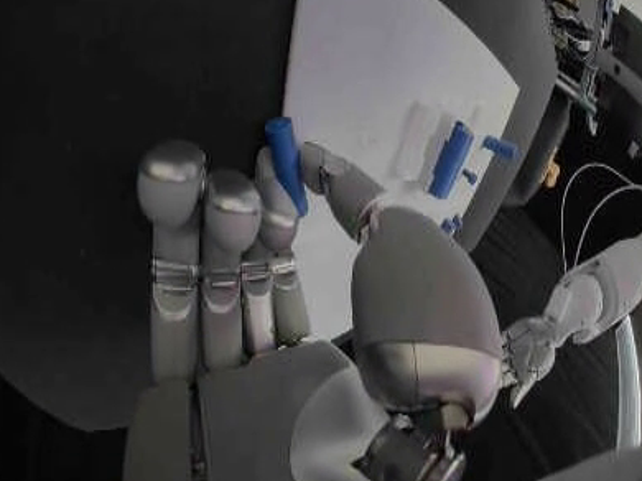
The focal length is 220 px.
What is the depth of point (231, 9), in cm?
7.8
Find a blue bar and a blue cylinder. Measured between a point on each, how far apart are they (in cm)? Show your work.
Blue bar: pixel (456, 149), depth ≈ 16.7 cm
Blue cylinder: pixel (280, 137), depth ≈ 10.7 cm
Gap across the image ≈ 14.4 cm
Depth gap = 16.7 - 10.7 = 6.0 cm
Distance = √(gap across the image² + depth gap²) = √(14.4² + 6.0²) = 15.6 cm
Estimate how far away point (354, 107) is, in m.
0.133
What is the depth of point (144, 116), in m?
0.084
